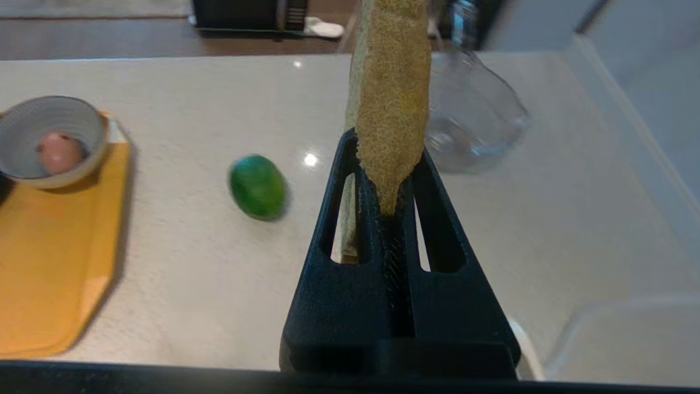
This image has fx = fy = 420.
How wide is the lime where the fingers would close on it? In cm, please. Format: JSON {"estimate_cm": 6.5}
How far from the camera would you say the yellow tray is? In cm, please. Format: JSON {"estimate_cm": 44.0}
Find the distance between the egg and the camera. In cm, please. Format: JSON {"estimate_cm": 47.9}
